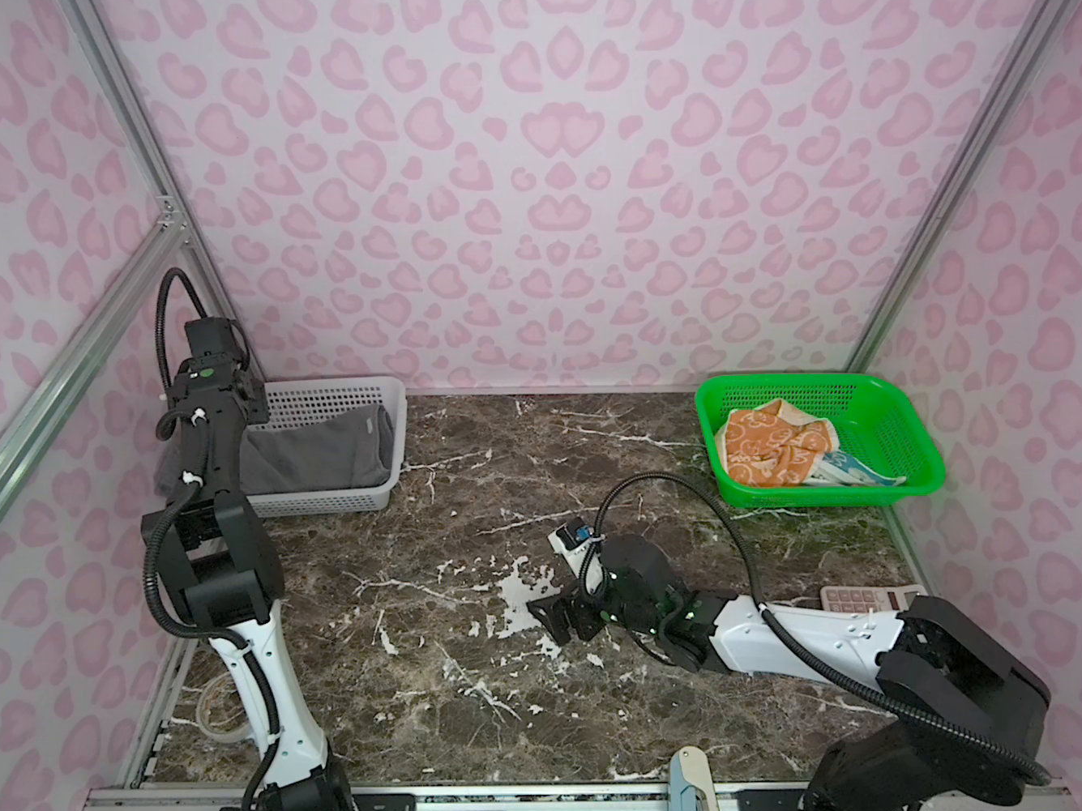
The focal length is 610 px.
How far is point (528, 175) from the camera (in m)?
0.94
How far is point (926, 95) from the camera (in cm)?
85.0
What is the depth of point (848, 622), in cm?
52.2
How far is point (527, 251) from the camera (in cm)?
103.2
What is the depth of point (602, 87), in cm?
84.7
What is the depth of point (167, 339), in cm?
73.8
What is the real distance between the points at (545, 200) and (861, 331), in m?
0.67
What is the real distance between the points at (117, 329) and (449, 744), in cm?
69.8
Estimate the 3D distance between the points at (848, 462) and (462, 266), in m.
0.77
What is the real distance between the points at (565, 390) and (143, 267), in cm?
75.1
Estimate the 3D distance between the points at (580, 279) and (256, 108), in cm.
55.7
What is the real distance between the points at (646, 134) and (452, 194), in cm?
30.8
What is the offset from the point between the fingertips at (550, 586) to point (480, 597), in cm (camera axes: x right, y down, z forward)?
-10.7, 3.8, 9.1
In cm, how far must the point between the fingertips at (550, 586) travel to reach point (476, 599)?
14.7
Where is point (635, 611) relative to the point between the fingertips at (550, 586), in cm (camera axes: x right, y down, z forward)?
9.3, -0.7, -14.9
